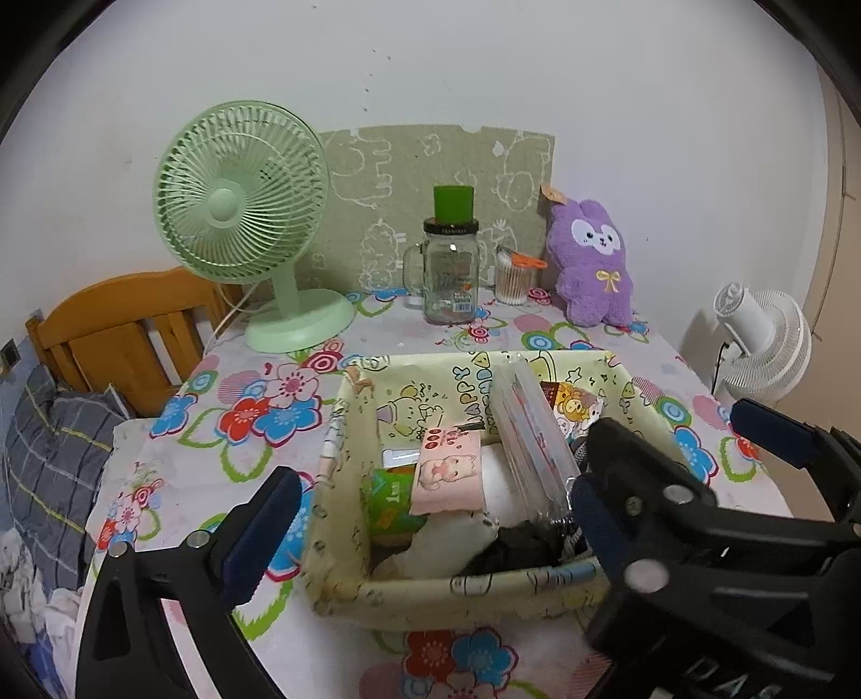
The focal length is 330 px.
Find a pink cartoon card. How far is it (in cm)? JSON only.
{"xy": [446, 482], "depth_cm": 17.5}
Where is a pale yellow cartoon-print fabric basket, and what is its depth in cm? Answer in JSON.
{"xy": [390, 399], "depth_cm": 22.9}
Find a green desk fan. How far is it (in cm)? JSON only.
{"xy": [243, 178], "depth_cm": 23.6}
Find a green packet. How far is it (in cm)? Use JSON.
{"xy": [387, 489], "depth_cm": 19.8}
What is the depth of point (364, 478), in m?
0.194
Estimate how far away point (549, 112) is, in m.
0.381
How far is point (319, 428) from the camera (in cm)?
29.6
